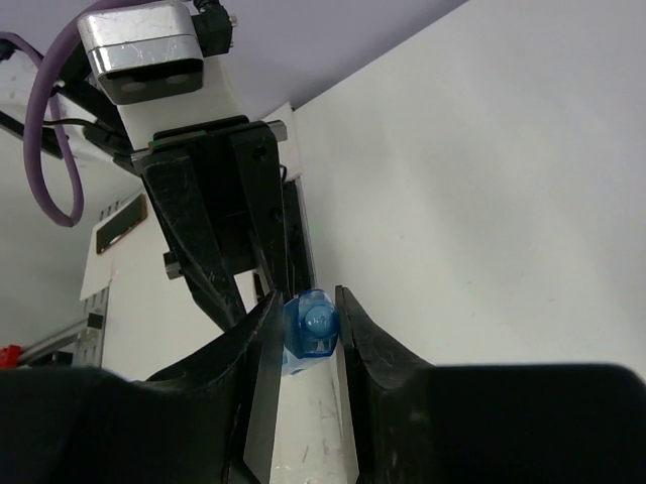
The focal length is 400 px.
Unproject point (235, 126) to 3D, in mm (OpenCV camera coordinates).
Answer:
(-46, -61, 205)

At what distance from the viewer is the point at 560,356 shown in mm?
362

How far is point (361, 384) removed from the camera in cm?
6.8

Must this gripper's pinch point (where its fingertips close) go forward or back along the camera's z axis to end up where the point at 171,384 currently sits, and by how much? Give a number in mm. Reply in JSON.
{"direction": "back", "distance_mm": 87}

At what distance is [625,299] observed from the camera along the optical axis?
1.152 ft

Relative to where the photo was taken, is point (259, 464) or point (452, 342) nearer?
point (259, 464)

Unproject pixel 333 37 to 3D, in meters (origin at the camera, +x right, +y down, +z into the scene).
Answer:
(0.014, -0.336, 0.642)

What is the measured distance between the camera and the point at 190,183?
193 mm

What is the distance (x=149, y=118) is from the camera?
195 mm

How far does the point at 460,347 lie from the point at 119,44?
388 mm

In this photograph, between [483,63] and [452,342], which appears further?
[483,63]

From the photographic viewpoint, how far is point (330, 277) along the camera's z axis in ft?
1.763

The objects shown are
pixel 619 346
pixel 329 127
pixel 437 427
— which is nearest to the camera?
pixel 437 427

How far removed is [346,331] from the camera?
0.338ft

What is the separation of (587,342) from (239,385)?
0.382 metres

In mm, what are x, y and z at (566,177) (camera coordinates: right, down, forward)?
(255, -71, 417)

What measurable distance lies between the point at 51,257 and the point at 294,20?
0.824 meters

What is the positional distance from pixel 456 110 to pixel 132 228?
654 mm

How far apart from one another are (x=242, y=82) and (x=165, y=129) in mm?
542

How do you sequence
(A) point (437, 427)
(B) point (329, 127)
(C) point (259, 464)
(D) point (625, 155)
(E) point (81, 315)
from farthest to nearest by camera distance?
(E) point (81, 315)
(B) point (329, 127)
(D) point (625, 155)
(C) point (259, 464)
(A) point (437, 427)

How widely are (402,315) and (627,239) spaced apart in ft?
0.759

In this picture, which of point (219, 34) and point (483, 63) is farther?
point (483, 63)

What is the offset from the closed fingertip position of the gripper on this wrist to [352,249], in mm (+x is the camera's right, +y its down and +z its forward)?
(42, -13, 385)

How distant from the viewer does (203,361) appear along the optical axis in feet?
0.265

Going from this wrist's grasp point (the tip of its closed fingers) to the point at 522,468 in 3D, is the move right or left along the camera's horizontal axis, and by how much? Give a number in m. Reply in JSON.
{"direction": "right", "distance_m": 0.020}

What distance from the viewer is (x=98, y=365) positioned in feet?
2.324

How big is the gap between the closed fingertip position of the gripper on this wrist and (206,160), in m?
0.099
